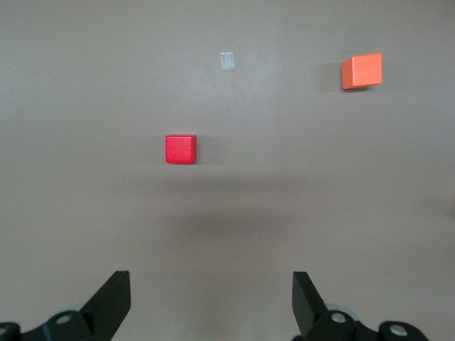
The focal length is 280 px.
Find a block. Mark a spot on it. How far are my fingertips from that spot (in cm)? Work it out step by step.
Where the fingertips would meet: pixel (212, 277), depth ≈ 16.4 cm
Block: pixel (362, 70), depth ≈ 46.0 cm
Ahead = object depth − fingertip depth = 46.0 − 16.4 = 29.6 cm
Right of the fingertips ≈ 23.4 cm
Down from the fingertips ≈ -23.5 cm
Distance = √(ahead² + right² + down²) = √(29.6² + 23.4² + (-23.5)²) = 44.5 cm
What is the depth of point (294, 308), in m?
0.143
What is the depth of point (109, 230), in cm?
57.0
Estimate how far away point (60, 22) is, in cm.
49.4
